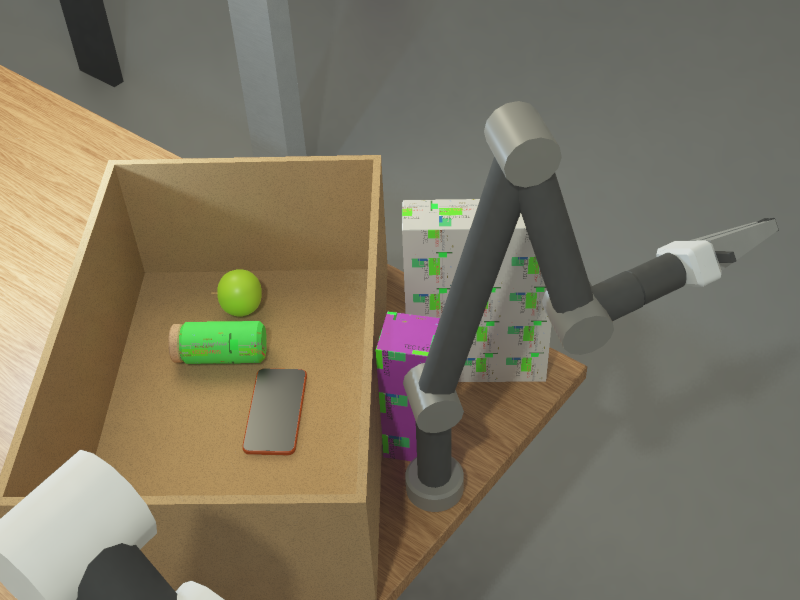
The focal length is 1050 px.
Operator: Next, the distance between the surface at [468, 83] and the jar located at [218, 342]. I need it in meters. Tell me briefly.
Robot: Estimated: 1.86 metres.
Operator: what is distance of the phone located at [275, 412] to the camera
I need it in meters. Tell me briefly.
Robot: Maybe 1.46 metres.
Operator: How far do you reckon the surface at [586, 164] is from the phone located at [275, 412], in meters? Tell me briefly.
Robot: Around 1.63 metres, point to point.
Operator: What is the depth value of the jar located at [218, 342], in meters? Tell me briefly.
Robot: Roughly 1.50 metres.
